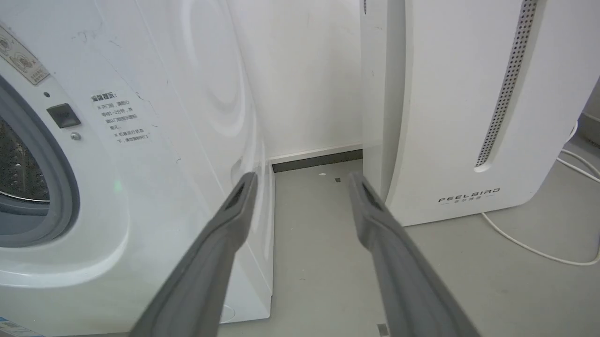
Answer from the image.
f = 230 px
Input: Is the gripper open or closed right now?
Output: It's open.
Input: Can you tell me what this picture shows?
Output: A gripper's two grey fingers point toward a gap on a grey floor between a white front-loading washing machine on the left and a white FEELBIRD appliance on the right.
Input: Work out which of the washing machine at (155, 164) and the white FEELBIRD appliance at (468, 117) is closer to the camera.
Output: The washing machine, I think.
